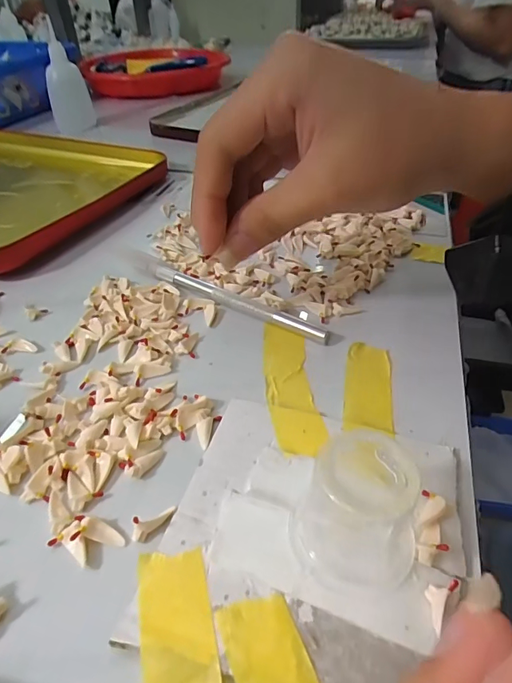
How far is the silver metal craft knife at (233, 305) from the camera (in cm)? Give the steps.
Edge pixels: (155, 271), (329, 338)
True span parallel to the image plane: about 10.0 cm
Span in pixels = sqrt((329 - 155)^2 + (338 - 271)^2) = 186 px
Focal length: about 450 px
Depth = focal length * true span / span in pixels = 450 * 10.0 / 186 = 24.2 cm
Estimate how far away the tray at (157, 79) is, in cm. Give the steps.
Edge pixels: (79, 69), (230, 61)
True span parallel to the image plane: about 22.3 cm
Span in pixels = sqrt((230 - 79)^2 + (69 - 61)^2) = 151 px
Depth = focal length * true span / span in pixels = 450 * 22.3 / 151 = 66.5 cm
